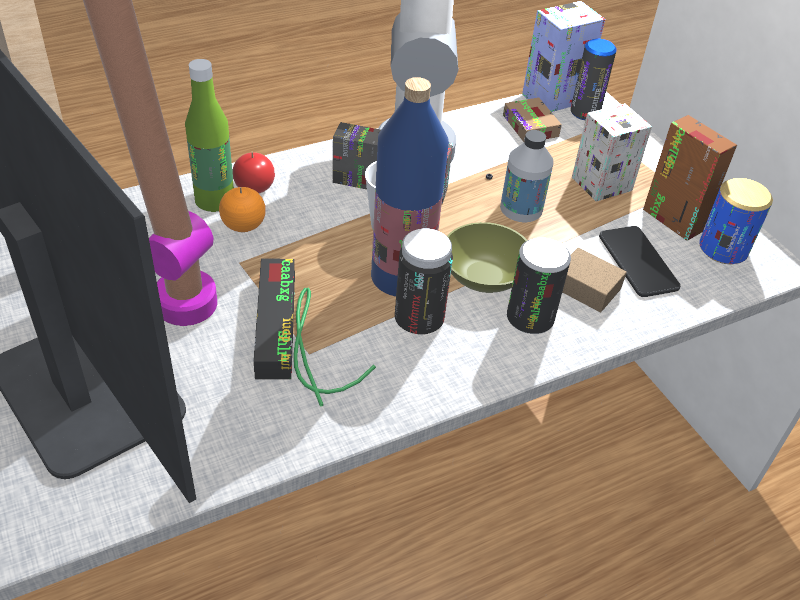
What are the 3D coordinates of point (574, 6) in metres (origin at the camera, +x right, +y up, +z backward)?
(0.297, 0.500, -1.535)

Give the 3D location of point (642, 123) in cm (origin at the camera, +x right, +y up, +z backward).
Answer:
(36.8, 26.8, -136.7)

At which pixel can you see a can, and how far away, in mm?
(593, 77), 1523 mm

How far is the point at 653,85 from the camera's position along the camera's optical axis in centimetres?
173.5

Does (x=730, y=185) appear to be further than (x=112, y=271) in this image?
Yes

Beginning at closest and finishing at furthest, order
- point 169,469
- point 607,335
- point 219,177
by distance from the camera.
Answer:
1. point 169,469
2. point 607,335
3. point 219,177

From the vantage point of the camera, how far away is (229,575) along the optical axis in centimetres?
162.9

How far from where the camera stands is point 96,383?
43.31 inches

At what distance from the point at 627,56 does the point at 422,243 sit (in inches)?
85.37

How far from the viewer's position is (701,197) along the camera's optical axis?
131.4 centimetres

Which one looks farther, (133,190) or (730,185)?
(133,190)

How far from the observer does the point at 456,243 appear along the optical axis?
4.250 ft

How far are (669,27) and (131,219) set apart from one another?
1.314m

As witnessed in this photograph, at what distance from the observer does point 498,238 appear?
1.308m

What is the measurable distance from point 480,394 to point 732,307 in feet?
1.341

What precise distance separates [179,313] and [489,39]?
216.8cm

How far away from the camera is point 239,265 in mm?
1276

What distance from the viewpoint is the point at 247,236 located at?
132.0cm
